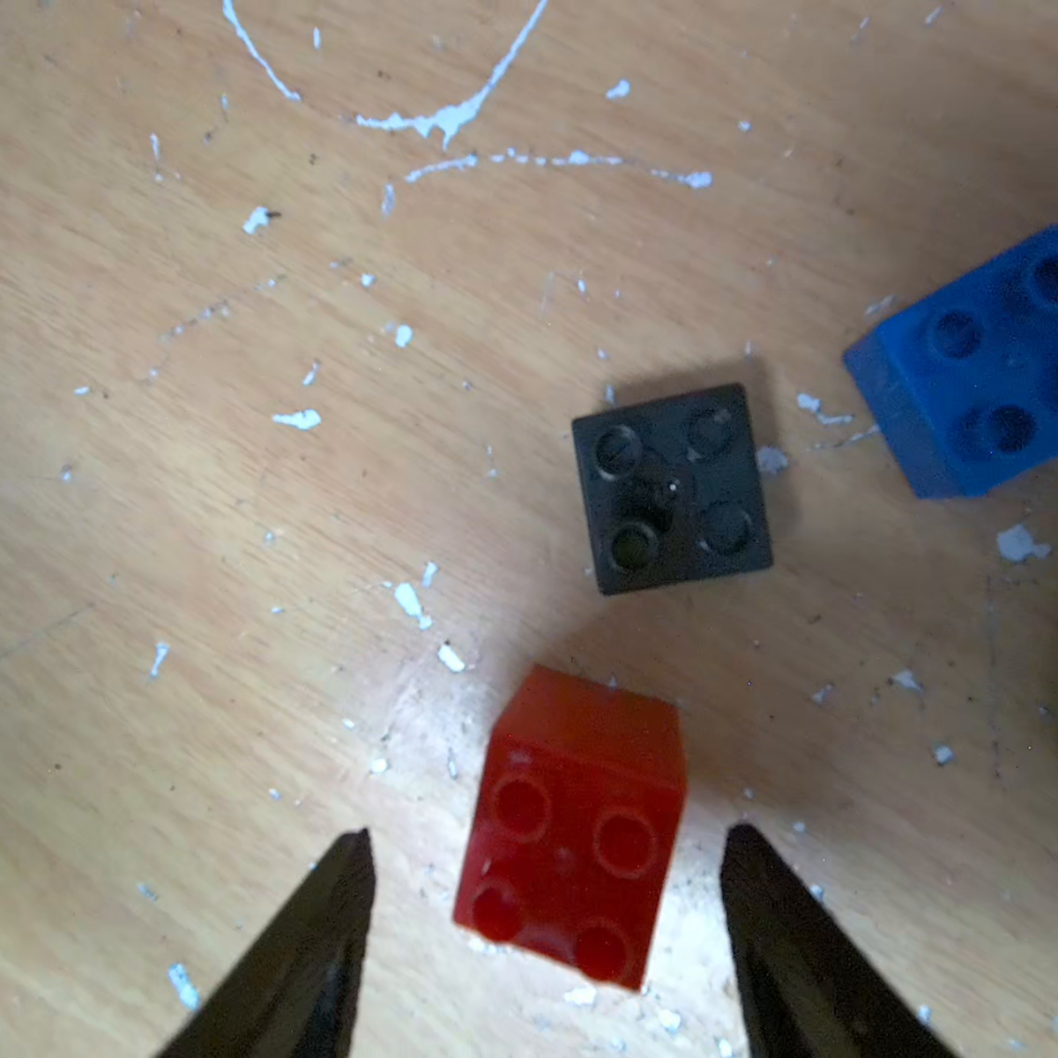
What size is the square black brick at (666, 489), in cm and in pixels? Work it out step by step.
Actual size: about 3.1 cm
Edge pixels: (584, 504), (758, 474)
Apparent size = sqrt((758 - 584)^2 + (504 - 474)^2) = 177 px
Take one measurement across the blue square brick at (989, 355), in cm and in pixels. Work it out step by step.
Actual size: about 3.1 cm
Edge pixels: (950, 283), (1047, 459)
Apparent size = sqrt((1047 - 950)^2 + (459 - 283)^2) = 201 px
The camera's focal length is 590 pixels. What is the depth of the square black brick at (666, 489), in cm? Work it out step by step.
Depth = focal length * actual size / apparent size = 590 * 3.1 / 177 = 10.3 cm
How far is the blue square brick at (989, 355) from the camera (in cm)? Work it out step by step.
Depth = focal length * actual size / apparent size = 590 * 3.1 / 201 = 9.1 cm
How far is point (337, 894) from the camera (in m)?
0.088
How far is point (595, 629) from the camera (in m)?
0.127
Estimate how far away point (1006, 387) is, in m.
0.098
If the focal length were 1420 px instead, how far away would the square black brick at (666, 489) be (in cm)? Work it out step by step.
Depth = focal length * actual size / apparent size = 1420 * 3.1 / 177 = 24.9 cm
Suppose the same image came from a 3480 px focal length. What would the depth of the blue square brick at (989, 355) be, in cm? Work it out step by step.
Depth = focal length * actual size / apparent size = 3480 * 3.1 / 201 = 53.7 cm
